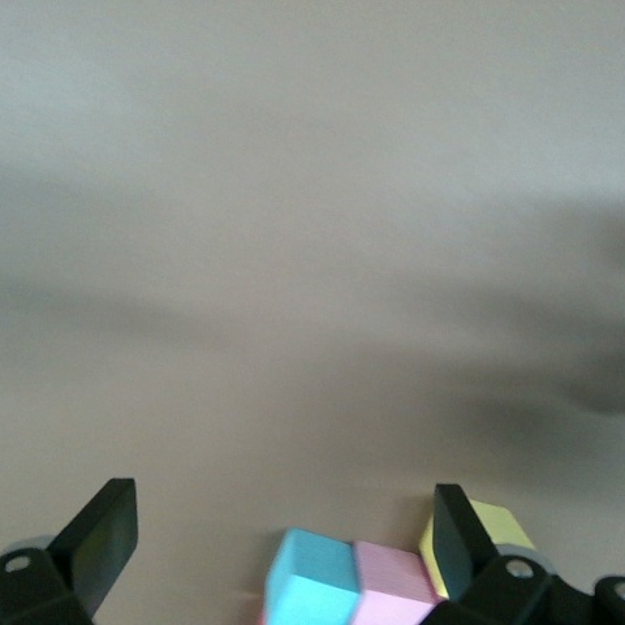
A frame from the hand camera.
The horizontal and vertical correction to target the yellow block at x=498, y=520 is 6.5 inches right and 5.3 inches down.
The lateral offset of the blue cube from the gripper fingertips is 0.2 inches right.
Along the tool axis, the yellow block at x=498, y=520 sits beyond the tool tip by 10.1 inches.
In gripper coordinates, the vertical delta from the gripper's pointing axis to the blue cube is 6.7 inches down.
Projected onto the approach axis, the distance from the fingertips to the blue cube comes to 8.4 inches.
